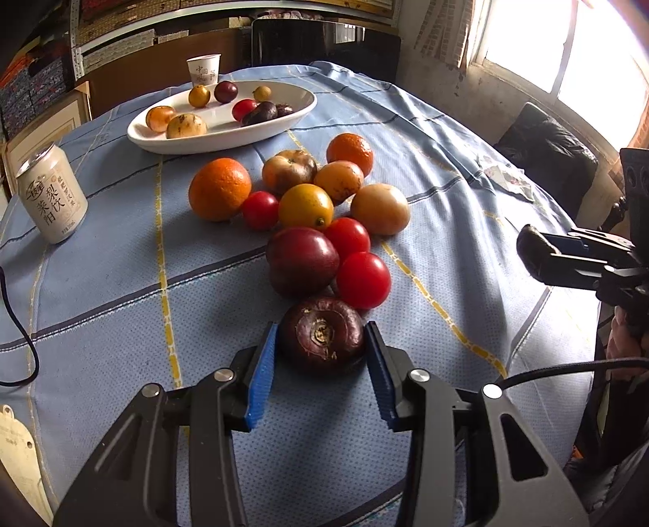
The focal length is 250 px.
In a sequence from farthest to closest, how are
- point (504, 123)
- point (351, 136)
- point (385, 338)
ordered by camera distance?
1. point (504, 123)
2. point (351, 136)
3. point (385, 338)

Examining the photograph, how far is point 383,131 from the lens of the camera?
313 mm

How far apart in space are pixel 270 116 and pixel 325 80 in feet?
1.20

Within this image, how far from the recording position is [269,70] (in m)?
0.49

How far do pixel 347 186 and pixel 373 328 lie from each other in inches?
4.27

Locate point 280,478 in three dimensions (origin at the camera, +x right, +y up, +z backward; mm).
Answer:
(-18, -95, -81)

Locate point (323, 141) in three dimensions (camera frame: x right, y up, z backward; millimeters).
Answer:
(3, 148, -268)

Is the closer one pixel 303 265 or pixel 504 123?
pixel 303 265

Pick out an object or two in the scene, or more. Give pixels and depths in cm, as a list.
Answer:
- bench [122, 292]: 13.2 cm
- dark fruit [323, 335]: 11.0 cm

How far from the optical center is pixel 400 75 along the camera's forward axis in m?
1.27

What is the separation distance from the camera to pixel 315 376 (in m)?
0.12

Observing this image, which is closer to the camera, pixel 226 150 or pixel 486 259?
pixel 486 259

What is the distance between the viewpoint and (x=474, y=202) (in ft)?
0.74

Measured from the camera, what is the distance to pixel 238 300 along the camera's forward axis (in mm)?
142

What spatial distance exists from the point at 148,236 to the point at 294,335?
0.475 feet

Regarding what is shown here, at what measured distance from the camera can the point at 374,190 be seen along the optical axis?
0.17 meters

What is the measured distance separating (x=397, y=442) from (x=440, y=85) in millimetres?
1756

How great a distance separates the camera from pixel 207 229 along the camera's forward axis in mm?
172
